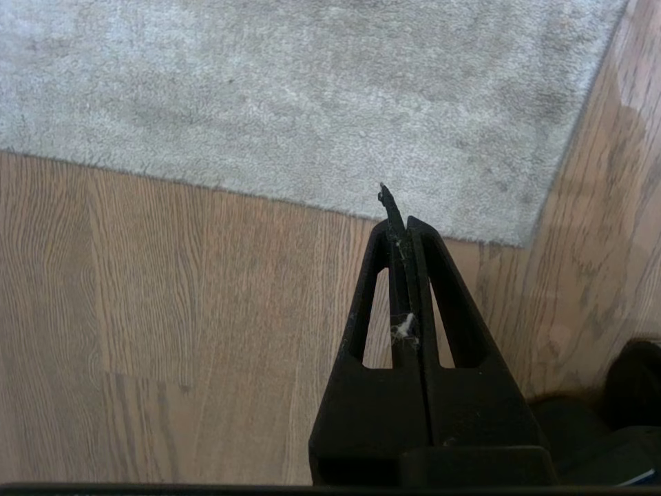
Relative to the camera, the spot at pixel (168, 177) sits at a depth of 49 centimeters.
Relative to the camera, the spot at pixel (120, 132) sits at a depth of 48 centimeters.
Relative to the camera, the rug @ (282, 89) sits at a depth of 44 centimeters.
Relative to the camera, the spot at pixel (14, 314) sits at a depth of 61 centimeters.
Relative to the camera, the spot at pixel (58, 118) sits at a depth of 48 centimeters.
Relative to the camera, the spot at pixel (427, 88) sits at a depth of 43 centimeters.
